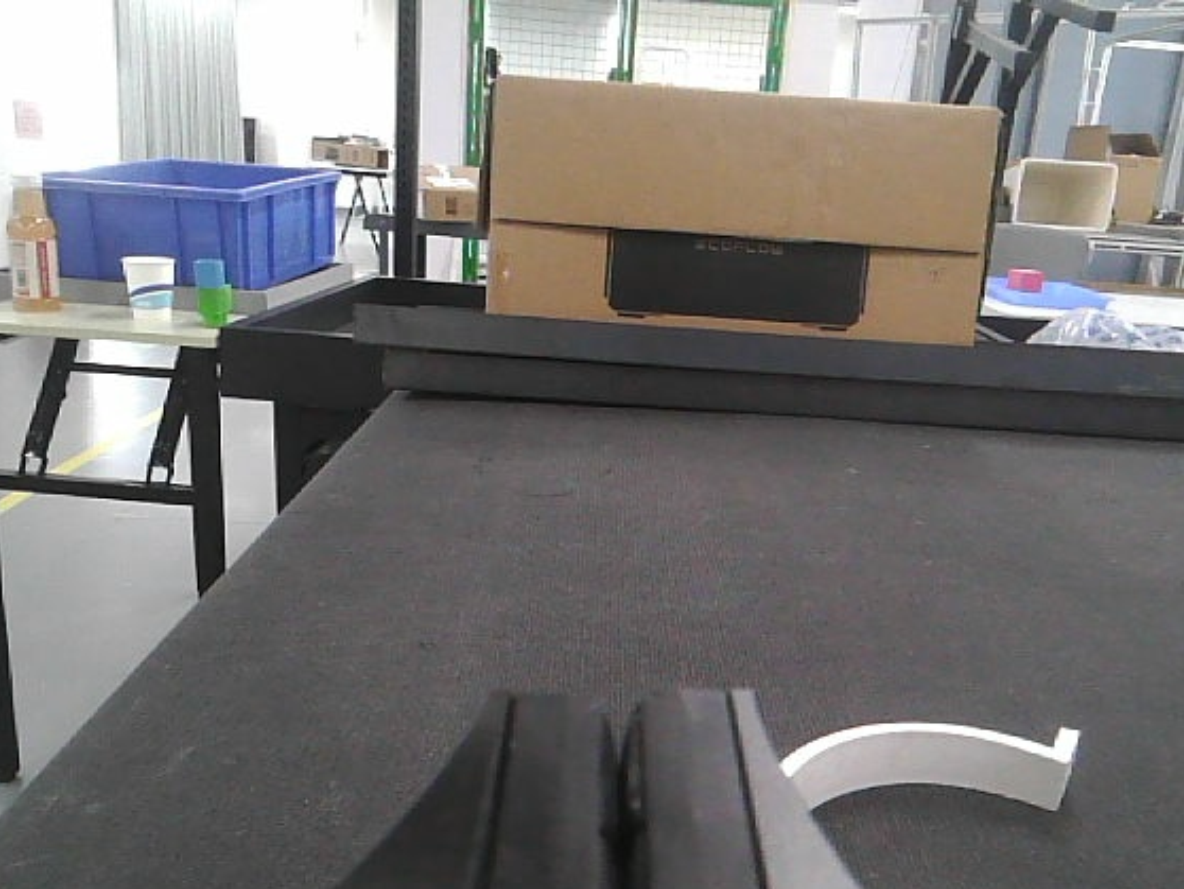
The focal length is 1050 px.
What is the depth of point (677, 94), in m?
0.93
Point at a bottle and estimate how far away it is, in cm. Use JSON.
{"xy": [30, 247], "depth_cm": 135.2}
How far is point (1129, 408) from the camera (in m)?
0.95
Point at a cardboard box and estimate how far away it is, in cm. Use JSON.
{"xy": [741, 208], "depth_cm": 93.1}
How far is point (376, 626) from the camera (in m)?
0.51
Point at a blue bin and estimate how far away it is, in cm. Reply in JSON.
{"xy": [172, 225], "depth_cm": 143.2}
